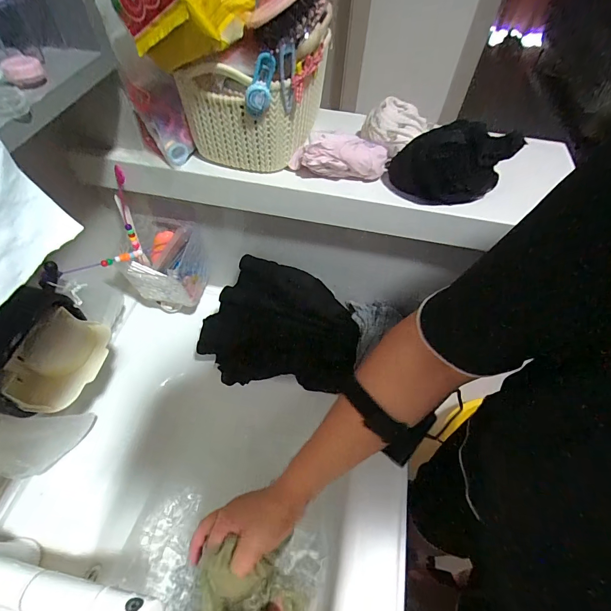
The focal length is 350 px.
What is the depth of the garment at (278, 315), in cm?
52.1
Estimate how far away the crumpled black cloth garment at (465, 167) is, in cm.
38.6
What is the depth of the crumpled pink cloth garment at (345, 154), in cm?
39.2
